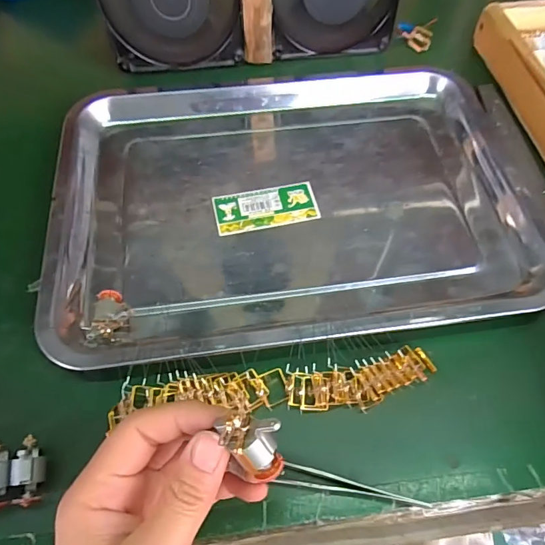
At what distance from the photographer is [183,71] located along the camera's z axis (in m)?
0.452

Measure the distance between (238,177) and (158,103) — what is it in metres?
0.111

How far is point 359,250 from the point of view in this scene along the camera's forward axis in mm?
322

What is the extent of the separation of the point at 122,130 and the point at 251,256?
0.590 feet

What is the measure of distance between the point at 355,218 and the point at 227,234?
99mm

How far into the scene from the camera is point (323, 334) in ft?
0.878

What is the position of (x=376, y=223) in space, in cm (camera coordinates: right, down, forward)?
(8.0, -3.6, 33.7)

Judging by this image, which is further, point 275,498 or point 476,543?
point 476,543

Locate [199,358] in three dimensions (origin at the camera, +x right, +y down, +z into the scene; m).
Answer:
(-0.044, 0.052, 0.262)

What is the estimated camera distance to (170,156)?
0.385 m

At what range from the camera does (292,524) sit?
0.222 m

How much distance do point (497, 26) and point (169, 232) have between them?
0.359 m

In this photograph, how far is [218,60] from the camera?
44.7 centimetres

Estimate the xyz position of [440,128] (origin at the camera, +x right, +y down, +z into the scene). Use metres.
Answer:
(0.150, -0.127, 0.398)

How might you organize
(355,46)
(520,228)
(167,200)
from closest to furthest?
(520,228), (167,200), (355,46)

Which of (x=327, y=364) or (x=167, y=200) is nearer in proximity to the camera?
(x=327, y=364)

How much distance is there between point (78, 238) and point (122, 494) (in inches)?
8.27

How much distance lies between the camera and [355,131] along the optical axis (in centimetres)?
39.7

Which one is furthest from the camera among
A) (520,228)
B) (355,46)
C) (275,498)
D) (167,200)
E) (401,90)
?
(355,46)

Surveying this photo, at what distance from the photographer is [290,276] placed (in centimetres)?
31.2

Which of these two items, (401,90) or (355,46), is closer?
(401,90)

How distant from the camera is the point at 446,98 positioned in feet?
1.334

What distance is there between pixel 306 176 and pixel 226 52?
16.6cm
